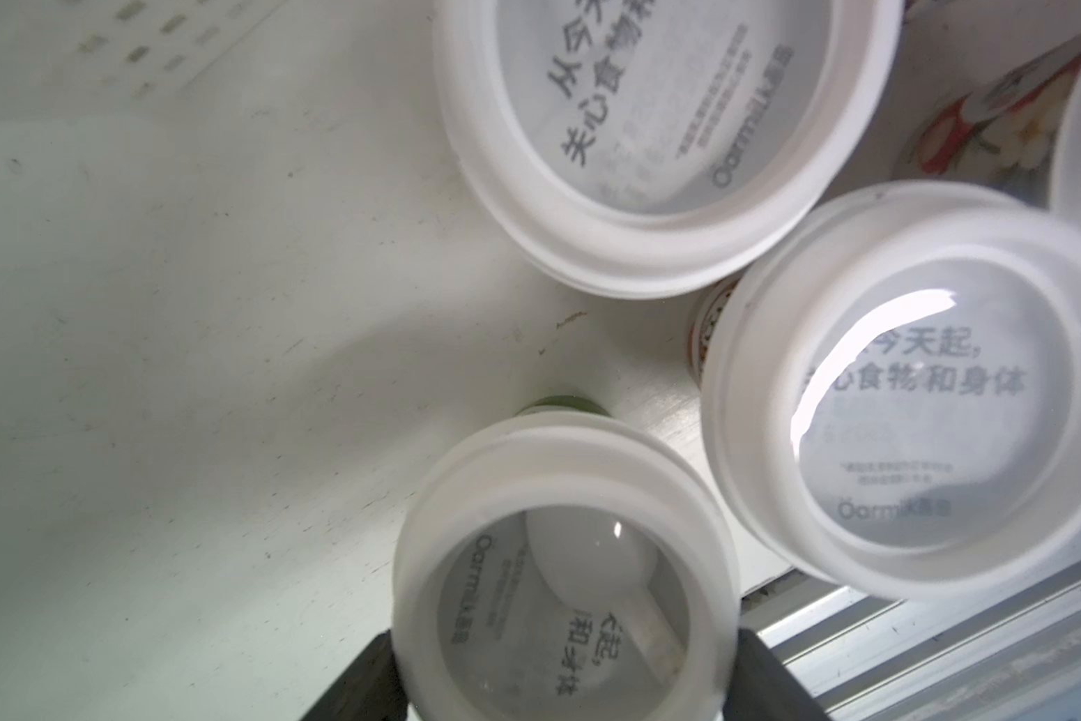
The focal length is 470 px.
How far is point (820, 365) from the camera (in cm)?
7.7
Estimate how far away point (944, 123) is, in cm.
12.5
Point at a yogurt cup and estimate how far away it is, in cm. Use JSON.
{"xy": [657, 109], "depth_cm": 7.9}
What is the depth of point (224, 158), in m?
0.14
